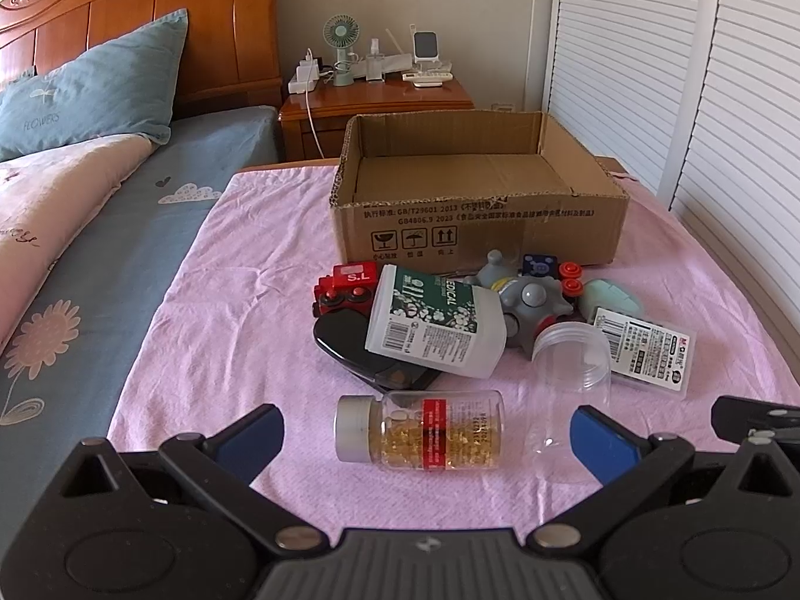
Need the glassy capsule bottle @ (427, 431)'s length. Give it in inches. My estimate is 3.5in.
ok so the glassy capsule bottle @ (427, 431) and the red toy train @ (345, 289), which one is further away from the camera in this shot The red toy train is further away.
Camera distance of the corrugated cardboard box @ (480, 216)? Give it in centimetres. About 33.7cm.
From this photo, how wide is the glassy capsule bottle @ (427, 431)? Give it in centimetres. Somewhere near 4.3cm.
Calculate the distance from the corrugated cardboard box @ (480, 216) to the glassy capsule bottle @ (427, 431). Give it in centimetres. About 18.3cm apart.
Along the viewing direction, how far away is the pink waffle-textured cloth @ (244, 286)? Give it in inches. About 14.6in from the camera.
